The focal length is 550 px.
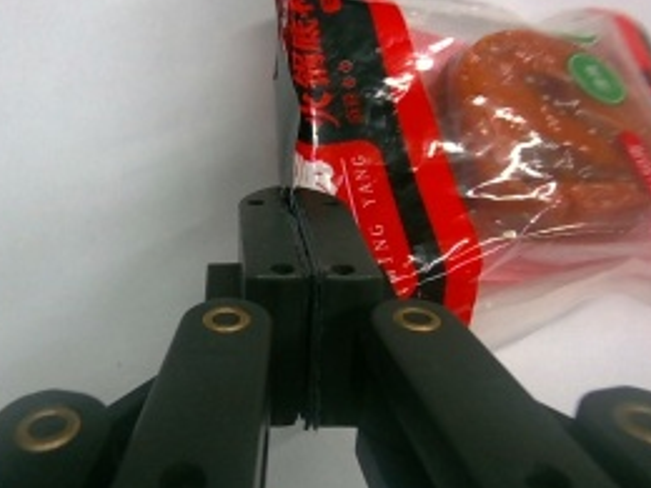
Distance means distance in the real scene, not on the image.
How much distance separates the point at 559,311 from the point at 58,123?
137mm

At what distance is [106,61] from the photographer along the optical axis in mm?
141

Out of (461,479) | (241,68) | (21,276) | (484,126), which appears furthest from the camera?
(241,68)

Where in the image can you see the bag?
(527, 123)

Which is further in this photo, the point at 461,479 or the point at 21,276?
the point at 21,276

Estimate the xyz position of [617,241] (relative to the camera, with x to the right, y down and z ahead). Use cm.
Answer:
(7.2, 0.0, 14.6)

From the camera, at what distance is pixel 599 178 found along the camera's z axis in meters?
0.136

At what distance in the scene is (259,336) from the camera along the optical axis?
75mm

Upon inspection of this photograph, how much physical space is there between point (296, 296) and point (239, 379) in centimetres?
2.2

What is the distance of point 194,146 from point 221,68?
2.7 centimetres

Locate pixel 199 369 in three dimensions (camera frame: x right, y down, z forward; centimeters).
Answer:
(-1.6, 1.6, 6.7)

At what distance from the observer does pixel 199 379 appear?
0.065 meters

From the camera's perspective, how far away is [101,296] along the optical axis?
115mm

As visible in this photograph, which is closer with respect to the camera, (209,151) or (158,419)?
(158,419)

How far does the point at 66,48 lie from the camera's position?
0.456ft

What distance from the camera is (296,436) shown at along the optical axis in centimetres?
11.5

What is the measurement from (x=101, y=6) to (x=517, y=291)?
13.6 centimetres

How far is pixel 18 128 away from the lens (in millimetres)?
126
